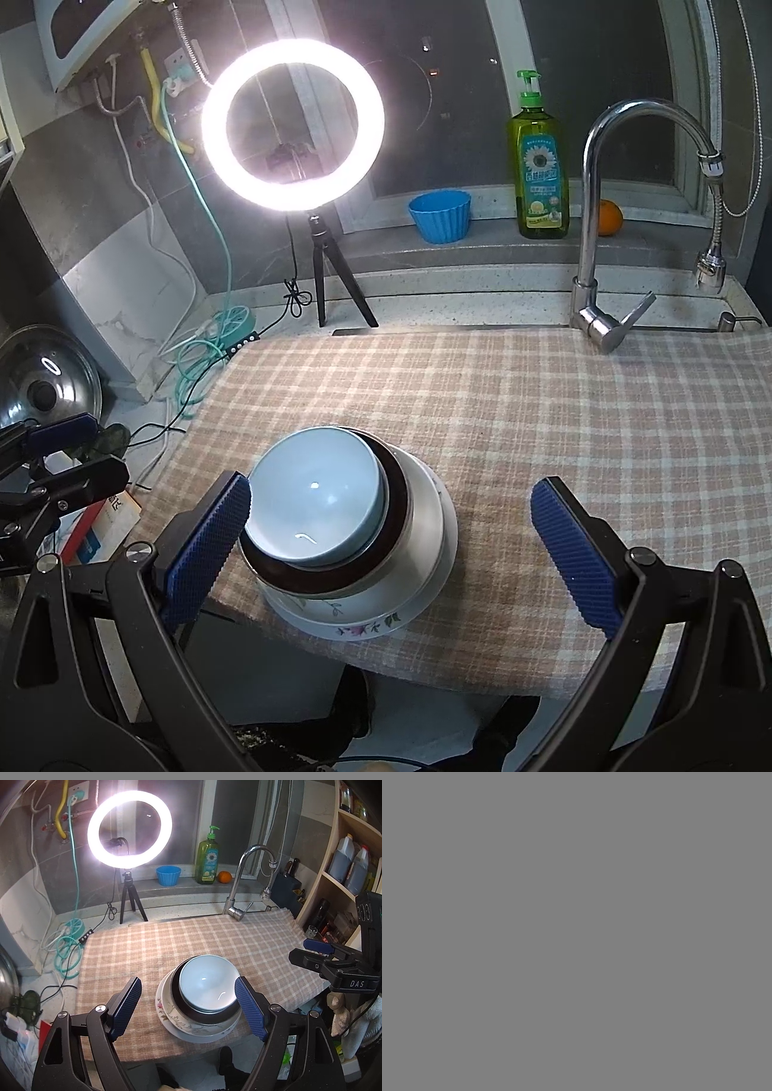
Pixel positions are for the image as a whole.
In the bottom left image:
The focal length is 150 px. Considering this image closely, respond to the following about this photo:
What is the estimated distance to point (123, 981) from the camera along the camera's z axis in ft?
1.131

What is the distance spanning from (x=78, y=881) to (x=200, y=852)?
0.527m

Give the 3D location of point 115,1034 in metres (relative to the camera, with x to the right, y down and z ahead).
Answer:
(-0.041, 0.054, 0.063)

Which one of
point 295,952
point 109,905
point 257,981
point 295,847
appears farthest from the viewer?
point 295,847

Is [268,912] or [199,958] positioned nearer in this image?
[199,958]

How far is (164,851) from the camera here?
59.2cm

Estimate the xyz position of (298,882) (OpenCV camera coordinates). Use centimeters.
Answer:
(59.5, -30.3, 58.5)

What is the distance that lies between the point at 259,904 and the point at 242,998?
0.782m

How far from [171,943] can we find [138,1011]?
226mm

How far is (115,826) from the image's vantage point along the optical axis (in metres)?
0.412

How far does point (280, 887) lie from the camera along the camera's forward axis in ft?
2.196

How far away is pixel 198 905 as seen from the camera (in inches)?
26.55

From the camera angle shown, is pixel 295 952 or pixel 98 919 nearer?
pixel 295 952

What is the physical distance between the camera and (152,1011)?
30.3 centimetres

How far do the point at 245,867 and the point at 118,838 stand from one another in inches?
29.21

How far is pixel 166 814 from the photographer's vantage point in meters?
0.316

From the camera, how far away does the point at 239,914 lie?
1.771 ft
